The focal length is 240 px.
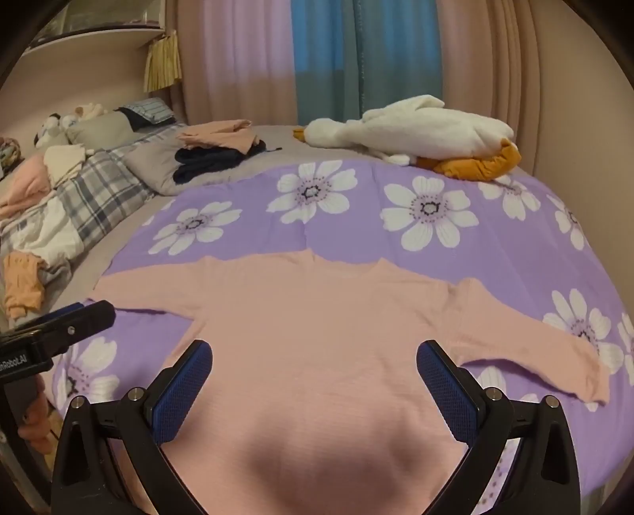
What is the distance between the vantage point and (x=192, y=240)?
0.520 metres

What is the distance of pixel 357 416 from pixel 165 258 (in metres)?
0.490

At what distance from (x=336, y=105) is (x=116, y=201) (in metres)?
1.181

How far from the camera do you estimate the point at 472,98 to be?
892 mm

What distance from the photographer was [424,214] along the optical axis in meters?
0.494

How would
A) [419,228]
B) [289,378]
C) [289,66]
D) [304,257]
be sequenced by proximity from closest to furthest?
[289,378], [304,257], [419,228], [289,66]

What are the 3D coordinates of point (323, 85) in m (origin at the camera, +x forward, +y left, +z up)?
(1.062, -0.042, 1.034)

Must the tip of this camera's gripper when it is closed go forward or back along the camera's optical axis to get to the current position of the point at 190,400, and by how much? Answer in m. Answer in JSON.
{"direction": "back", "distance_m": 0.049}

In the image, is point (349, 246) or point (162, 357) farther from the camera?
point (349, 246)

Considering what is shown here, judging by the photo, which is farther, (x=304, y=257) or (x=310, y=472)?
(x=304, y=257)

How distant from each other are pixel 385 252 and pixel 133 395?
435mm

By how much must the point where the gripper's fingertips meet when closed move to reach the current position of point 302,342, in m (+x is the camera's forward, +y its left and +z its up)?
(0.171, 0.018, -0.052)

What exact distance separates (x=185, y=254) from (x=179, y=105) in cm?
147.5

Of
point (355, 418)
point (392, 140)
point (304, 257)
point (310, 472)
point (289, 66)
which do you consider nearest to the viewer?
point (310, 472)

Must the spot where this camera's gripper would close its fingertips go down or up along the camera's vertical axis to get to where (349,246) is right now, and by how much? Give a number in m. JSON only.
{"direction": "up", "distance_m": 0.086}

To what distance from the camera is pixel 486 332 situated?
0.888 feet

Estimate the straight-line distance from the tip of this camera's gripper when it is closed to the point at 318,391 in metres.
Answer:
0.151

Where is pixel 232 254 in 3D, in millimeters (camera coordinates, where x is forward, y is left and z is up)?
(468, 167, 36)

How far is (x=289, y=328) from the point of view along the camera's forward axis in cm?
31.9

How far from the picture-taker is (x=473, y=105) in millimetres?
916

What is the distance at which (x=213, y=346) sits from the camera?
299 millimetres

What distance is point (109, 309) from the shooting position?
0.380 feet

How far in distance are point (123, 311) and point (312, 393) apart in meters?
0.380

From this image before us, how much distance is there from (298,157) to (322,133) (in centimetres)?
22.4

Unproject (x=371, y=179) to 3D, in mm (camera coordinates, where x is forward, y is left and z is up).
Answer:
(581, -141, 238)

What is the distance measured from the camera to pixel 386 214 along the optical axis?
517 mm

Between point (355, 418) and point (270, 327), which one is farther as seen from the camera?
point (270, 327)
